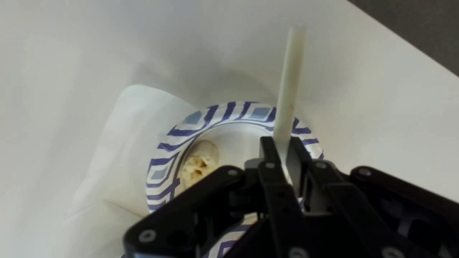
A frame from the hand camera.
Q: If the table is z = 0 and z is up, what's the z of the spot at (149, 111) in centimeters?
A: 0.0
